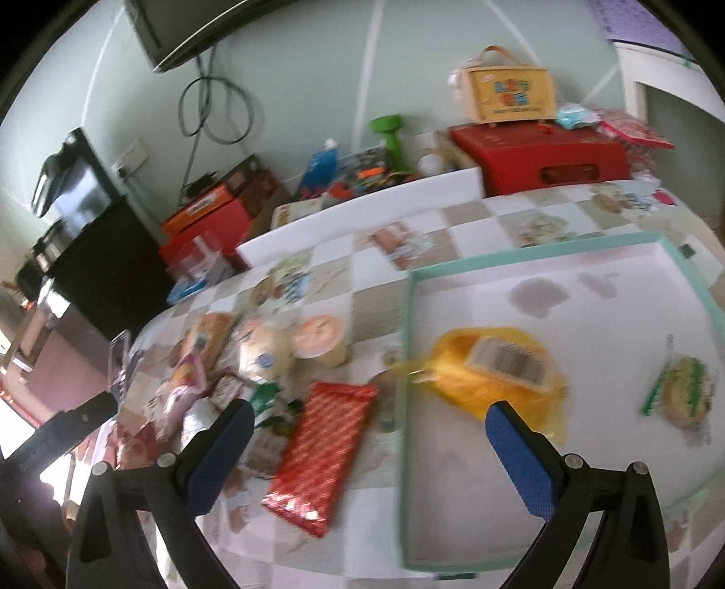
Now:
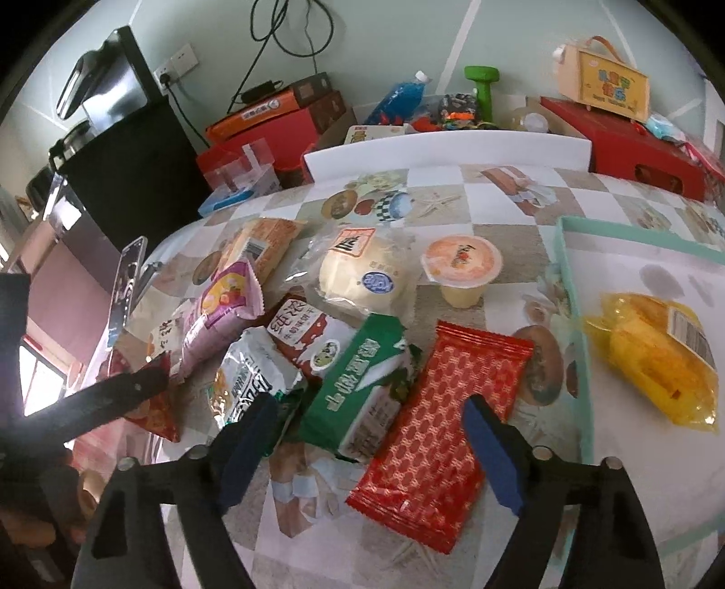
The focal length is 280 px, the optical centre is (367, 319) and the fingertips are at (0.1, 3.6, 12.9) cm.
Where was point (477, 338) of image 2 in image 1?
[334, 389]
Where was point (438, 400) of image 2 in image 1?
[309, 434]
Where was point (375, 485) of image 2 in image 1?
[274, 493]
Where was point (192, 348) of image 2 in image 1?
[169, 416]
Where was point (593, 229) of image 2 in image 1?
[449, 270]
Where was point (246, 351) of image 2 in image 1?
[195, 415]
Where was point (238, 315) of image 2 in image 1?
[191, 391]
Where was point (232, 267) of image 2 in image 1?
[186, 358]
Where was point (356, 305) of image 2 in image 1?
[256, 377]
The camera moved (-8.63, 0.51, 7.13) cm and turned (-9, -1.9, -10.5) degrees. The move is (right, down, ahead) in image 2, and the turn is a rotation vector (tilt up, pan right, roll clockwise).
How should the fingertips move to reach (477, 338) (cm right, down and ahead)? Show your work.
Match in image 1: (334, 389)
Lens distortion: small
With the camera's turn undone = (334, 389) rotated by (9, 1.9, 10.5) degrees = (336, 338)
Shift in x = 336 - 477 = -141 px
Pixels from centre = 336 - 367 = -31 px
Depth = (focal length * move right - pixels from centre * move ahead) / shift = (280 * (-8.63) - (-31) * 7.13) / (-141) = (-2416.4 - (-221.03)) / (-141) = -2195.37 / (-141) = 15.6 cm
Right of the camera: about 6.5 cm
Down from the camera: about 1.1 cm
Offset = (right, down, depth) - fingertips = (6.5, 1.1, 15.6) - (0.1, 3.6, 12.9) = (6.4, -2.5, 2.7) cm
Between the fingers? no
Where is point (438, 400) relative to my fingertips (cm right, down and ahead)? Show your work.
Match in image 1: (309, 434)
Lens distortion: too large to triangulate
Depth by eye: about 13.6 cm
Right of the camera: about 3.7 cm
Down from the camera: about 4.1 cm
Offset = (right, down, depth) - fingertips = (3.7, 4.1, 13.6) - (0.1, 3.6, 12.9) = (3.6, 0.5, 0.7) cm
Between the fingers? maybe
